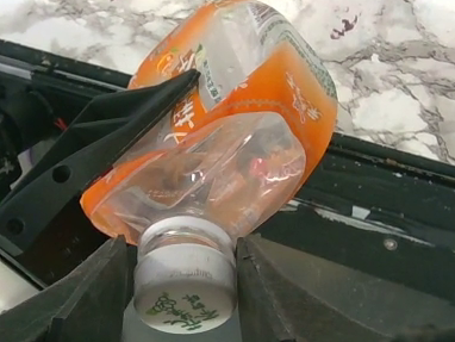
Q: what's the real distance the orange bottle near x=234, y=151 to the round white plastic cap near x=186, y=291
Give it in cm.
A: About 6 centimeters.
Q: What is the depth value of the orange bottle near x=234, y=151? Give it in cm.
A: Roughly 17 centimeters from the viewpoint.
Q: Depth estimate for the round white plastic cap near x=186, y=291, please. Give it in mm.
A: The camera is 131 millimeters from the round white plastic cap near x=186, y=291.
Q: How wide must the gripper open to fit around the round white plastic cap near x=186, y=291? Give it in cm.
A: I'd say 3 centimeters.
